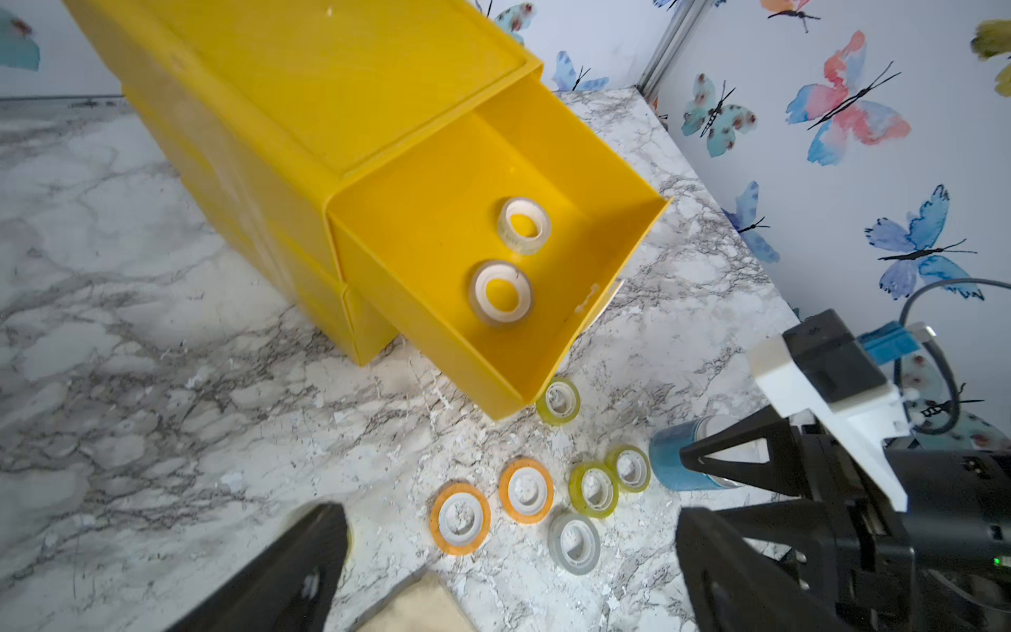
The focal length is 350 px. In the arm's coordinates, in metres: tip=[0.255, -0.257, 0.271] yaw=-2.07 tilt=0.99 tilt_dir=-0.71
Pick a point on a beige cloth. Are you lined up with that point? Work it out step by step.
Beige cloth: pixel (423, 609)
Going straight down, the gripper lands at: (423, 524)
Error right in the picture ~ 0.004 m
Error up in the picture ~ -0.056 m
Picture right, in the arm's axes = (cos(yaw), sin(yaw)) = (cos(-2.07), sin(-2.07)) = (-0.479, -0.878)
Picture up, in the arm's axes = (-sin(yaw), cos(yaw)) = (0.878, -0.479)
Move = error right * picture right + error up * picture up = 0.004 * (-0.479, -0.878) + (-0.056) * (0.878, -0.479) = (-0.051, 0.023) m
New position = tip + move = (0.255, -0.257) + (-0.051, 0.023) = (0.204, -0.234) m
Distance to move = sqrt((-0.051)**2 + 0.023**2) = 0.056 m
Lined up (within 0.02 m)? 0.056 >= 0.02, so no
